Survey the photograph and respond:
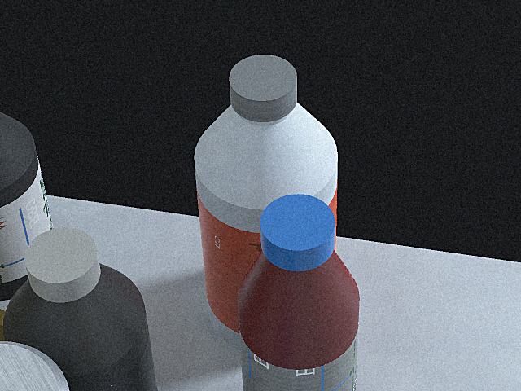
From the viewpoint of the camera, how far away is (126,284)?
1.933 ft

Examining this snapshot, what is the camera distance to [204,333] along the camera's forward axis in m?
0.703

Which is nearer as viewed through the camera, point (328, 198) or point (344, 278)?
point (344, 278)

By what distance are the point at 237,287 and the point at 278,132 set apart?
0.311 ft

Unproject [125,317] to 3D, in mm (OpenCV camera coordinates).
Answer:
(-58, 52, 576)

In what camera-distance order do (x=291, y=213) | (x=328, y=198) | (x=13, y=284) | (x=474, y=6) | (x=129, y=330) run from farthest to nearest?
(x=474, y=6) → (x=13, y=284) → (x=328, y=198) → (x=129, y=330) → (x=291, y=213)

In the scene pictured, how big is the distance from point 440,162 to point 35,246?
680mm

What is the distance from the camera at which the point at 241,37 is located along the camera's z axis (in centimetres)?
112.8

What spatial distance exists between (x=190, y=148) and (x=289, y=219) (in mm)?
711

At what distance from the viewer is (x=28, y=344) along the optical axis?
22.42 inches

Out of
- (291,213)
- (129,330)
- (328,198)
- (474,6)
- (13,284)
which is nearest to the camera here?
(291,213)

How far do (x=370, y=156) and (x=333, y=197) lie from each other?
57.4 centimetres

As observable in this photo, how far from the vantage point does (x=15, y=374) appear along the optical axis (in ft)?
1.775

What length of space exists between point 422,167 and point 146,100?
25.5cm

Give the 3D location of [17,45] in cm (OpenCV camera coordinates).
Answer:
(-21.6, -13.3, 119.0)

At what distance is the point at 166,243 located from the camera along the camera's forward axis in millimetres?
745

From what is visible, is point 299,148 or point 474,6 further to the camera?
point 474,6

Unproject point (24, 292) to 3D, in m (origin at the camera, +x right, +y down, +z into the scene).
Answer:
(-0.101, 0.041, 0.575)

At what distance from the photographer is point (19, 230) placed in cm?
68.8

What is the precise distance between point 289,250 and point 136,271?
219 mm

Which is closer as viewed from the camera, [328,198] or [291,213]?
[291,213]

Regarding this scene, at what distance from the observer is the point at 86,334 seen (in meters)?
0.564

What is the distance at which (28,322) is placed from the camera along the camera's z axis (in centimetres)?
56.8
